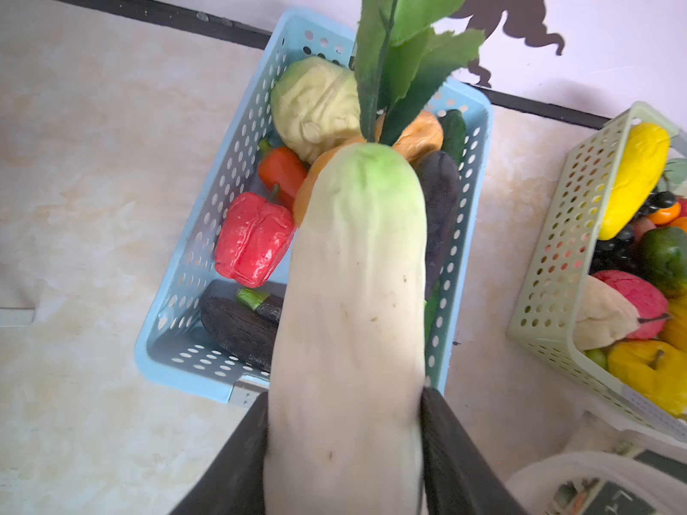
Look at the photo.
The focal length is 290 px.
Q: what depth is the pale green cabbage located at (311, 106) at
A: approx. 9.3 inches
Q: what depth is the pale green lattice basket located at (561, 249) at
A: approx. 12.0 inches
Q: what depth is the red pepper located at (253, 240) at
A: approx. 9.2 inches
